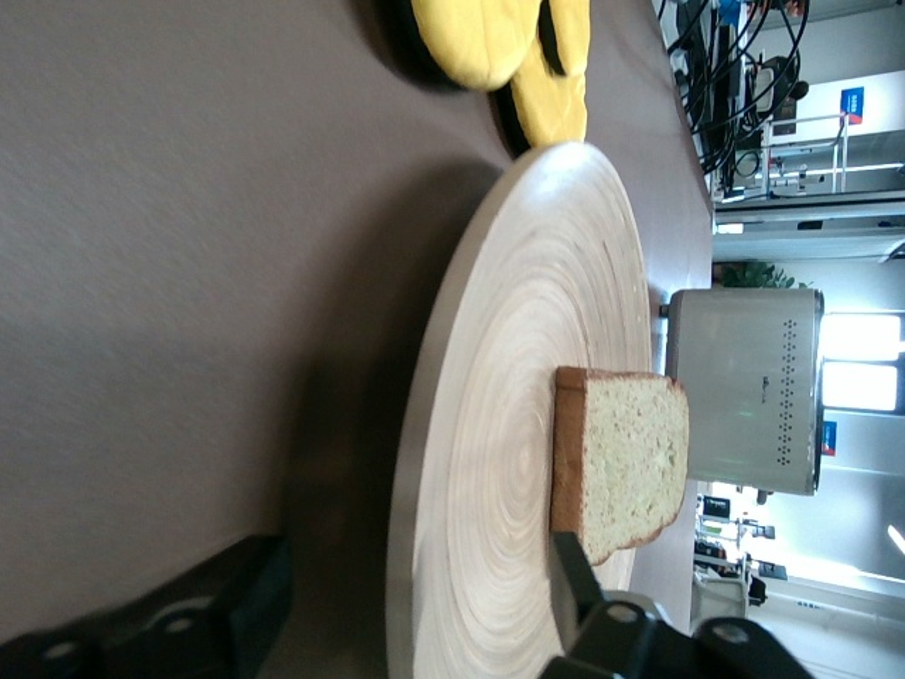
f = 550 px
> How far are the gripper fingertips from the bread seen at (620,423)? Reply in plain English.
Distance from the fingertips to the bread seen at (620,423): 192 mm.
